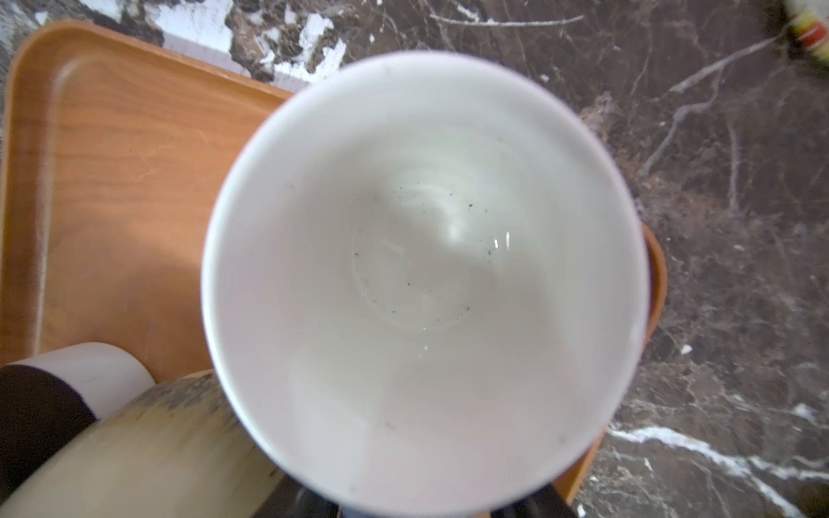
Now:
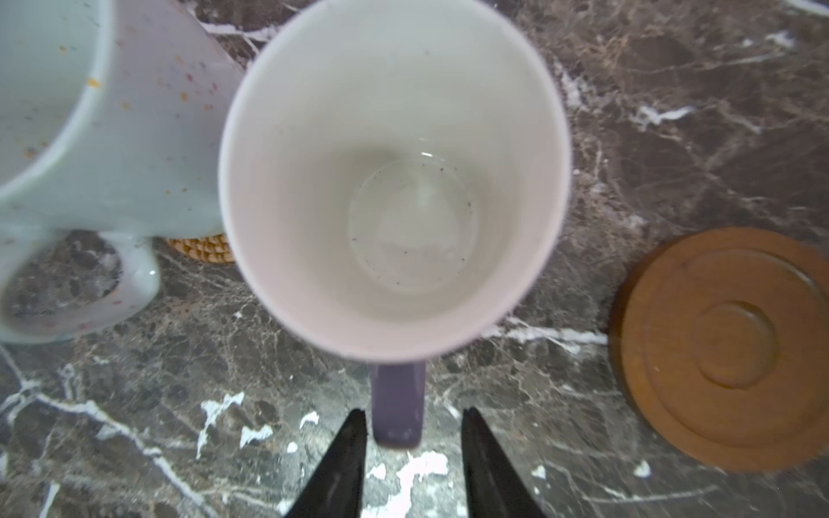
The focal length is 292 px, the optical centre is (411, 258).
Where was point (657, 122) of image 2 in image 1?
out of view
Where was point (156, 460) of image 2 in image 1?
out of view
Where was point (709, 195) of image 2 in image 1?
out of view
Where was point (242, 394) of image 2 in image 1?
out of view
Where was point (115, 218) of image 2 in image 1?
out of view
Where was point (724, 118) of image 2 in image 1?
out of view
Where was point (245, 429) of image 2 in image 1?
out of view
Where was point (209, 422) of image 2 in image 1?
out of view
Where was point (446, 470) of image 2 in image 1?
out of view
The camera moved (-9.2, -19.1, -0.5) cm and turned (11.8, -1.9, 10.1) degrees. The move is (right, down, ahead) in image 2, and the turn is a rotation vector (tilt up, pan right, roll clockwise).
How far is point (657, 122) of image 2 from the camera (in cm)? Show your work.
In image 1: out of view, so can't triangulate
Estimated depth ≈ 15.6 cm
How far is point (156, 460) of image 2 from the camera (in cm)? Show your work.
In image 1: out of view, so can't triangulate
Estimated depth ≈ 17.3 cm
